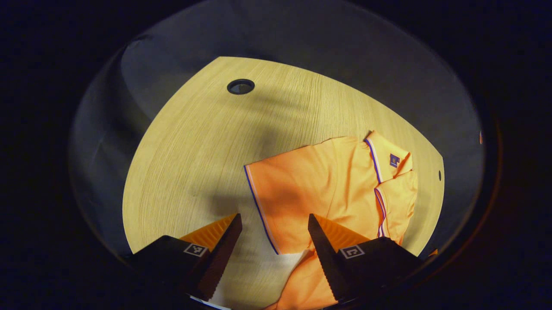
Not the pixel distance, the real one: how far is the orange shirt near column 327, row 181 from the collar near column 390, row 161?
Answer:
About 16.1 cm, straight-line.
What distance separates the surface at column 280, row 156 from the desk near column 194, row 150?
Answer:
My estimate is 13.0 cm.
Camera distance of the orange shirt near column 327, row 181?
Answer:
Somewhere near 19.2 cm.
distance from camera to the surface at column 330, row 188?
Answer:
Looks like 18.9 cm.
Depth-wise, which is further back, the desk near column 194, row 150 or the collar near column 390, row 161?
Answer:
Looks like the collar.
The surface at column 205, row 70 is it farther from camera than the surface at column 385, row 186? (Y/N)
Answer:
Y.
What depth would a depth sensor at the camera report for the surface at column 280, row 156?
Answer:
Estimated at 19.5 cm.
